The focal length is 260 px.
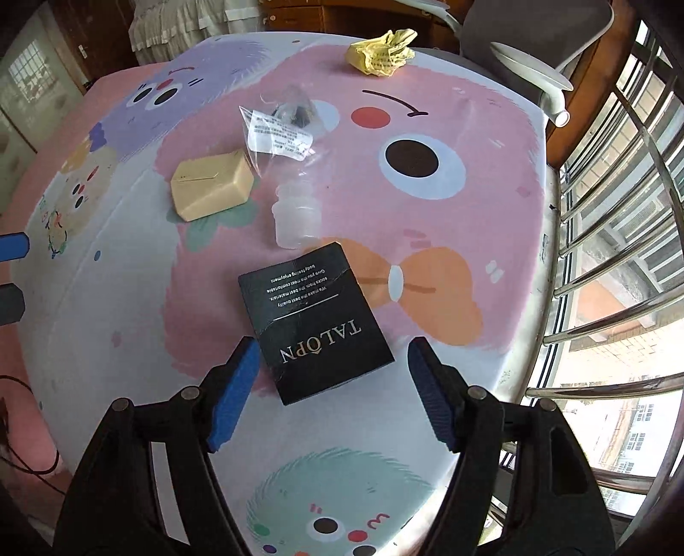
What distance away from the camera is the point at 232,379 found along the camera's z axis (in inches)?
3.37

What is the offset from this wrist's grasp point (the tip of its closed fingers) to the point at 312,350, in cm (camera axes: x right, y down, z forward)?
(-1.2, 0.5, 0.1)

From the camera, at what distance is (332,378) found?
124mm

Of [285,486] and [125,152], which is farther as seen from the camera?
[125,152]

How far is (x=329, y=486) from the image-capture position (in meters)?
0.109

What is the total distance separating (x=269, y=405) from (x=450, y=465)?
111 millimetres

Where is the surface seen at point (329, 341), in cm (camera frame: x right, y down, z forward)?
(-0.2, 3.7, 13.1)

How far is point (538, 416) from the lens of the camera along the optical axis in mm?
57

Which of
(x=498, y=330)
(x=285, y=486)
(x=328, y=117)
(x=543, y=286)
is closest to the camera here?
(x=285, y=486)

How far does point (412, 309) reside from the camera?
0.144m

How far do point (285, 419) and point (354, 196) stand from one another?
144 mm

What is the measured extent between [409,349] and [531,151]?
9.25 inches

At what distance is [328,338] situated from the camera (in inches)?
5.18

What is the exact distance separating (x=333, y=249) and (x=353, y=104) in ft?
0.519

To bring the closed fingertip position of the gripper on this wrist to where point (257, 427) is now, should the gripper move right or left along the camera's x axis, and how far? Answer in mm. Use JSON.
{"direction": "left", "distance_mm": 44}

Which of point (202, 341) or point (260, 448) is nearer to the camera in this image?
point (260, 448)

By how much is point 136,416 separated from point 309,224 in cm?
12.4

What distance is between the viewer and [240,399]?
0.289 feet

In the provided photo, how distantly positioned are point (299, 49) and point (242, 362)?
0.396m

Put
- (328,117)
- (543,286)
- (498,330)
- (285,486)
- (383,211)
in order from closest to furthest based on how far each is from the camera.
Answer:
(285,486) → (498,330) → (383,211) → (328,117) → (543,286)

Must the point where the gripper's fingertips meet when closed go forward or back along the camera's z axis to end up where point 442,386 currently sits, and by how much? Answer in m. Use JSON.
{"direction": "back", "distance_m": 0.050}

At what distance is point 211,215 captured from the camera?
6.92 inches

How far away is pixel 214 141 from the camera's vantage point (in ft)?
0.684

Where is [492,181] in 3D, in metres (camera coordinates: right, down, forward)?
(0.126, -0.069, 0.175)

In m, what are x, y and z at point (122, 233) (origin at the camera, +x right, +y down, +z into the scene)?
(-0.189, -0.032, 0.179)

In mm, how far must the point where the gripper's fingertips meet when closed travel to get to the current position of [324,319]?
13

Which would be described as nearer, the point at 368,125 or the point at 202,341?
the point at 202,341
